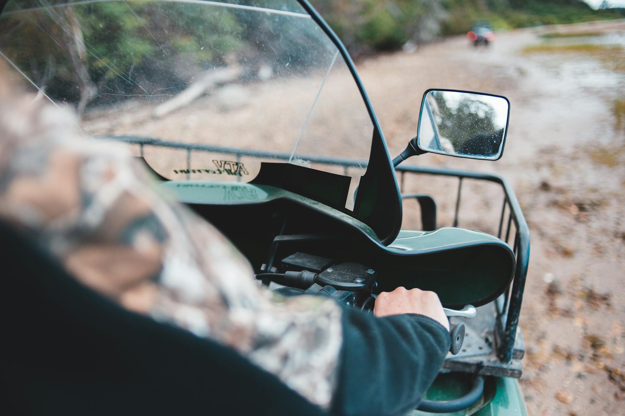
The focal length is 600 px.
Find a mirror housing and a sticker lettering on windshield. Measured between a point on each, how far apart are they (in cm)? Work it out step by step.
Mirror housing: at (461, 125), depth ≈ 117.8 cm
Sticker lettering on windshield: at (220, 169), depth ≈ 132.1 cm
Difference in the image plane ≈ 49.7 cm
Depth difference = 132.1 − 117.8 = 14.3 cm
Total distance = √(difference in the image plane² + depth difference²) = √(49.7² + 14.3²) = 51.7 cm
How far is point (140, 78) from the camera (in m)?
1.179
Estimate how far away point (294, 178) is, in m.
1.229
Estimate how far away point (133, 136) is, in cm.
130.7
